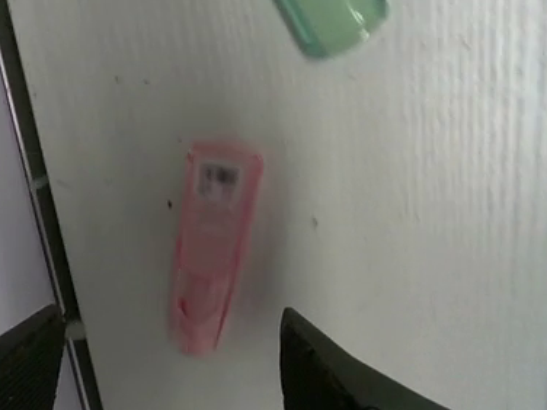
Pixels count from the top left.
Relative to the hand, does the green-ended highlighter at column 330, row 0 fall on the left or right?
Right.
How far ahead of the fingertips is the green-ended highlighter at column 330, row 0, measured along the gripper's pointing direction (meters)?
Roughly 0.089 meters ahead of the tips.
